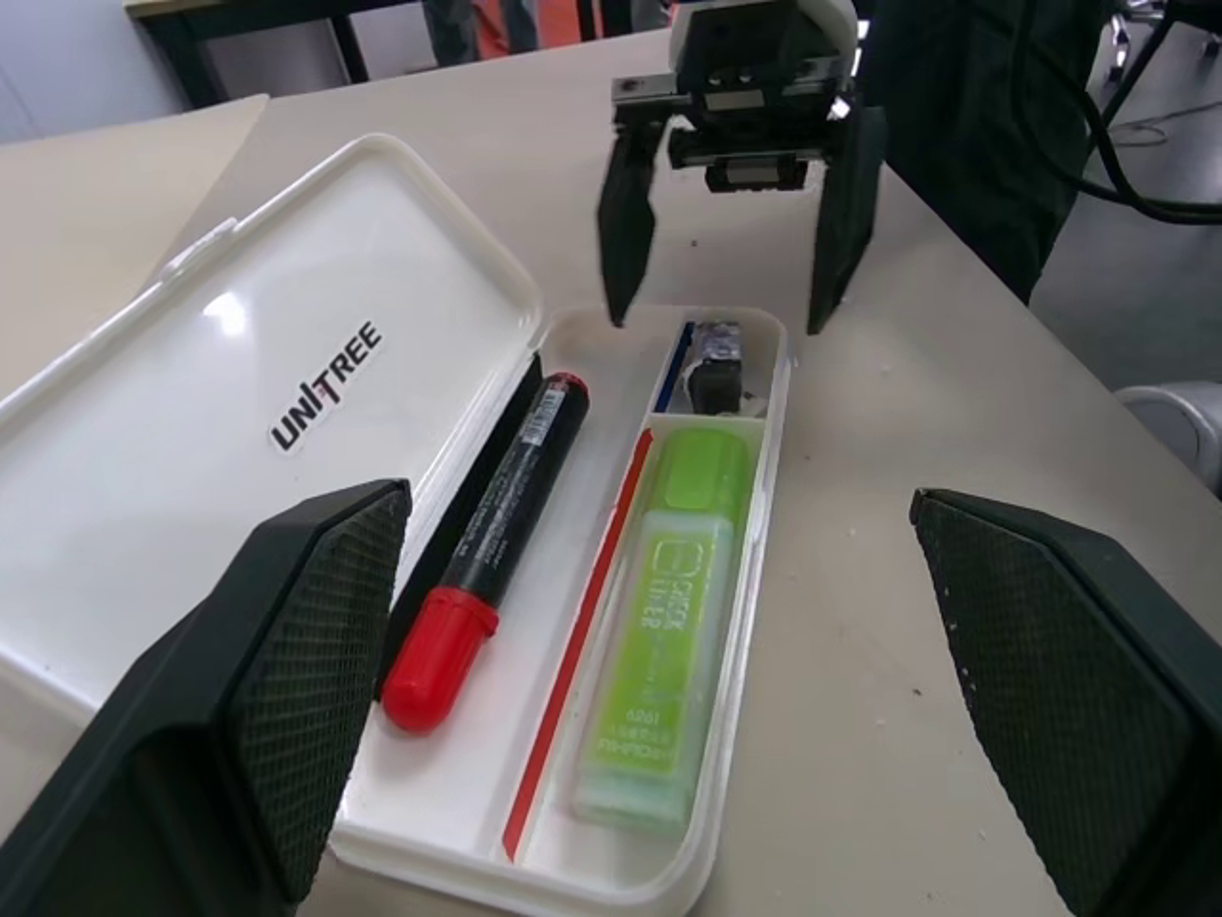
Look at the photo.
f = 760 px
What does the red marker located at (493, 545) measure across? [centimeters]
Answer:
Roughly 1.6 cm.
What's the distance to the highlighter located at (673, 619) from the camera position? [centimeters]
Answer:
Roughly 18.1 cm.
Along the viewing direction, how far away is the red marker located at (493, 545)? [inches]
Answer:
8.0 in.
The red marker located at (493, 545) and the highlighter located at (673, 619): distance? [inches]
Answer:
Roughly 2.1 in.
